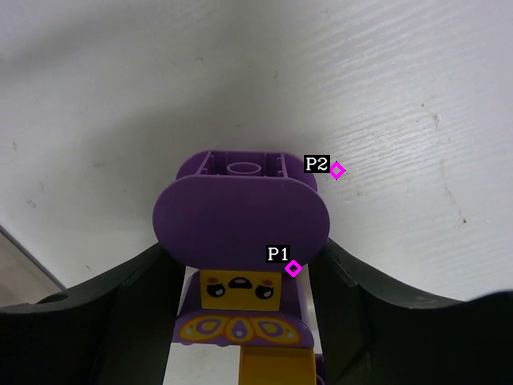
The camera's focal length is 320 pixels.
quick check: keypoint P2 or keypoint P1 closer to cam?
keypoint P1
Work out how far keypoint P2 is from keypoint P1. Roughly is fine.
52 millimeters
